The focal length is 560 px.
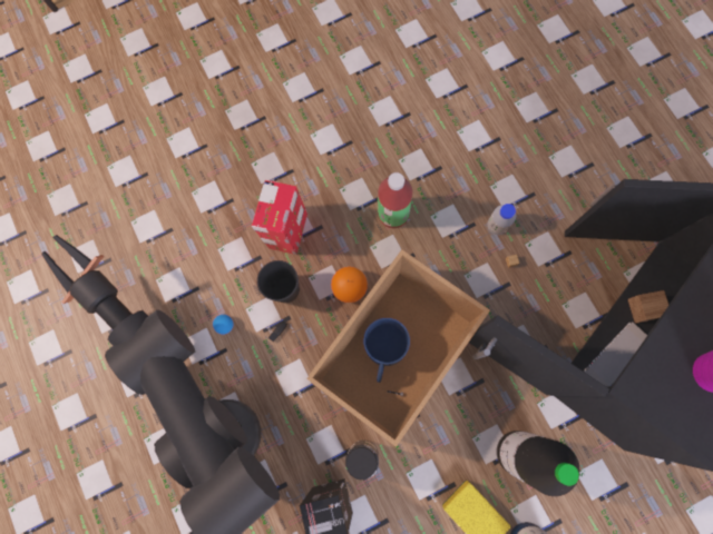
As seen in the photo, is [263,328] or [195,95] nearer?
[263,328]

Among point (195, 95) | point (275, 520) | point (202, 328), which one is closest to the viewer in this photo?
point (275, 520)

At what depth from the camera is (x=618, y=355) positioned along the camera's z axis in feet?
3.740

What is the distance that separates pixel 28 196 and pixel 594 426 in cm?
135.3

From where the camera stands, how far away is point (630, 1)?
134.8 centimetres

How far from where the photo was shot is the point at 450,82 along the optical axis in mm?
1320

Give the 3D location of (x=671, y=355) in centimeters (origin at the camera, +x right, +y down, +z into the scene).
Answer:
(48.6, 13.7, 85.9)

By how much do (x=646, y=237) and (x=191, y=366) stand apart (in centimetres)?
101.4

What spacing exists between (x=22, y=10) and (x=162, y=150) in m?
0.553

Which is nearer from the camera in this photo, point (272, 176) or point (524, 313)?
point (524, 313)

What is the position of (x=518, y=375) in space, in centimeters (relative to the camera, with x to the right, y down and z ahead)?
(33.5, 22.5, 114.9)

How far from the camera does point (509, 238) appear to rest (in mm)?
1230

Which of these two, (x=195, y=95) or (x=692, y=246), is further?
(x=195, y=95)

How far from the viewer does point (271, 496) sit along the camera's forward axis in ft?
2.911

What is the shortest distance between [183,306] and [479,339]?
2.103ft

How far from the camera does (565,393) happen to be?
101.3 cm

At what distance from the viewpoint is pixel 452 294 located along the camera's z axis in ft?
3.508

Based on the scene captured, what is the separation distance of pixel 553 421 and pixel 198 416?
702 mm

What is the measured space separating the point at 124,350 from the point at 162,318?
0.086 meters

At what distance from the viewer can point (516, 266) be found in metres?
1.216

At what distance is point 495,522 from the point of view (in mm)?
1068

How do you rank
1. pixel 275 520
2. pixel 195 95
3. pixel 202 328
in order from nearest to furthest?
pixel 275 520 < pixel 202 328 < pixel 195 95

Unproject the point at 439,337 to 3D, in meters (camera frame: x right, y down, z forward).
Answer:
(0.177, 0.151, 1.186)
